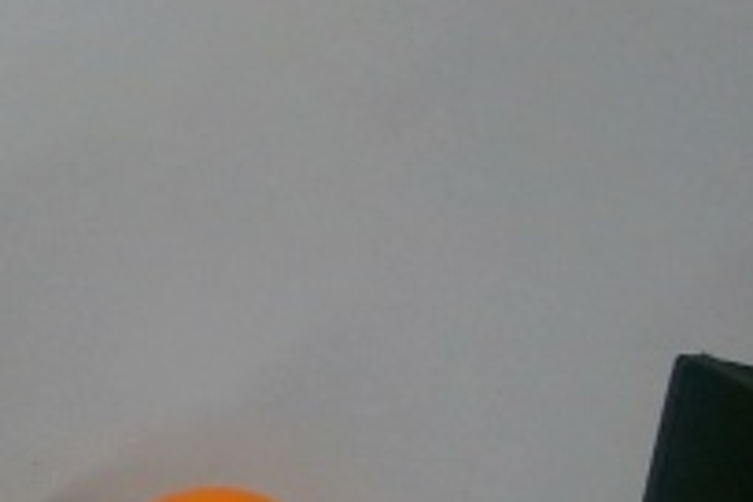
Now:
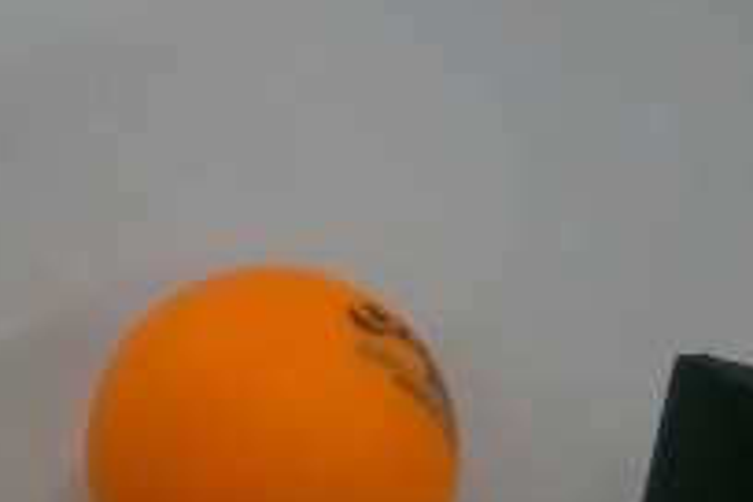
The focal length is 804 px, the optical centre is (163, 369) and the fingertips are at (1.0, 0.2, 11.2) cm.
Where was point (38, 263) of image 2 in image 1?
[33, 452]
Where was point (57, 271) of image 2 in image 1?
[51, 462]
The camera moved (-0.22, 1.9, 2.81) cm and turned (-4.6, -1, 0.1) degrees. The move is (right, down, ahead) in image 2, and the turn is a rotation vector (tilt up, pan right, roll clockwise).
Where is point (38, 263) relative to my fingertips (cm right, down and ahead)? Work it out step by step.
Match in image 1: (33, 452)
Lens distortion: small
Corrected for the turn = (33, 452) rotated by (4.6, 1, -0.1) degrees = (48, 387)
Disparity in y = 387 - 263 = 124 px
Pixels from centre = 387 - 369 = 18 px
Depth = (focal length * move down - pixels from centre * move ahead) / disparity = (804 * 1.9 - 18 * 2.81) / 124 = (1527.6 - 50.58) / 124 = 1477.02 / 124 = 11.9 cm
Right of the camera = (x - centre x) * depth / focal length = (38 - 163) * 11.9 / 804 = -1.9 cm
Down from the camera = (y - centre y) * depth / focal length = (263 - 369) * 11.9 / 804 = -1.6 cm
Offset = (right, down, depth) - fingertips = (-1.9, -1.6, 11.9) - (1.0, 0.2, 11.2) = (-2.9, -1.8, 0.7) cm
Between the fingers? maybe
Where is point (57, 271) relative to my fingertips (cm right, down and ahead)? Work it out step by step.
Match in image 1: (51, 462)
Lens distortion: small
Corrected for the turn = (51, 462) rotated by (4.6, 1, -0.1) degrees = (66, 397)
Disparity in y = 397 - 271 = 126 px
Pixels from centre = 397 - 369 = 28 px
Depth = (focal length * move down - pixels from centre * move ahead) / disparity = (804 * 1.9 - 28 * 2.81) / 126 = (1527.6 - 78.68) / 126 = 1448.92 / 126 = 11.5 cm
Right of the camera = (x - centre x) * depth / focal length = (57 - 163) * 11.5 / 804 = -1.5 cm
Down from the camera = (y - centre y) * depth / focal length = (271 - 369) * 11.5 / 804 = -1.4 cm
Offset = (right, down, depth) - fingertips = (-1.5, -1.4, 11.5) - (1.0, 0.2, 11.2) = (-2.5, -1.6, 0.3) cm
Between the fingers? maybe
